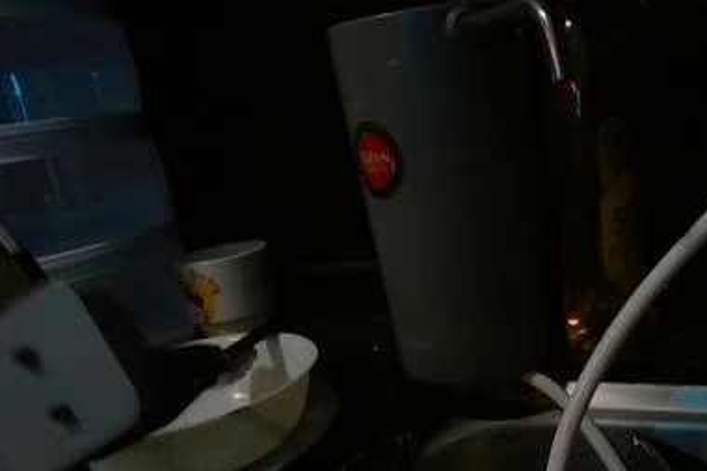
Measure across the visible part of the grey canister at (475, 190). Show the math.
Actual span ≈ 23.9 cm
Edges: (435, 7), (516, 376)
Span in pixels = √((516 − 435)² + (376 − 7)²) = 378 px
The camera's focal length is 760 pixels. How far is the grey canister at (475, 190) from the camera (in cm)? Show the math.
Depth = focal length × actual span / span in pixels = 760 × 23.9 / 378 = 48.1 cm
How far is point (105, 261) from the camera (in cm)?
63.3
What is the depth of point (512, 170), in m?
0.476
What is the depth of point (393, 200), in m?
0.479
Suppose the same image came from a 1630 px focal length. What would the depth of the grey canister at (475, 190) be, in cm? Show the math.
Depth = focal length × actual span / span in pixels = 1630 × 23.9 / 378 = 103.1 cm
